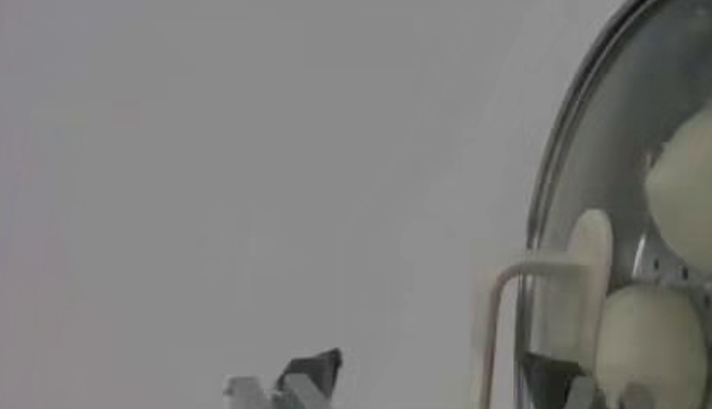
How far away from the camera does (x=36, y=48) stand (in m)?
0.54

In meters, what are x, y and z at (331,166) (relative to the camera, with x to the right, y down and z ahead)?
(-0.022, -0.035, 0.539)

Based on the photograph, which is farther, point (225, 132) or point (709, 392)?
point (225, 132)

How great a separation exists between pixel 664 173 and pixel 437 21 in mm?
340

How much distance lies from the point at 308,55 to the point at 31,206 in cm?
29.2

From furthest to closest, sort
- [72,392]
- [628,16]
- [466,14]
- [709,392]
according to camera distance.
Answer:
[72,392]
[466,14]
[709,392]
[628,16]

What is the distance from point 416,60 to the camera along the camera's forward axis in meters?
0.53

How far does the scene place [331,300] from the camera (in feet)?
1.81

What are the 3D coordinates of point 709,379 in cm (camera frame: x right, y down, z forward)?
(17.2, 8.5, 25.2)

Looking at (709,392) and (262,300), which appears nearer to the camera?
(709,392)

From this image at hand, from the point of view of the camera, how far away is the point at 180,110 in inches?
21.21

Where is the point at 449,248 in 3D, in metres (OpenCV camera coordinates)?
(0.093, 0.044, 0.547)

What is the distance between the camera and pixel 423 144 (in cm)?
53.7

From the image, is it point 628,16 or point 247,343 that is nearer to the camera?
point 628,16

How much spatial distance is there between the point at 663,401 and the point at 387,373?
0.34m

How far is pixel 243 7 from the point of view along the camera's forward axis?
0.53 meters

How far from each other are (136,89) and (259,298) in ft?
0.73

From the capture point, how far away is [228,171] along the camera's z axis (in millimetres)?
542

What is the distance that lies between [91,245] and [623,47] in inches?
19.50

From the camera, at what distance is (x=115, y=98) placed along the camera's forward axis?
0.54 meters

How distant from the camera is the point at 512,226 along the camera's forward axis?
546 millimetres

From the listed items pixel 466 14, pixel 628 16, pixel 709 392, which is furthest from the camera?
pixel 466 14

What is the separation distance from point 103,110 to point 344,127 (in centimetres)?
21.9
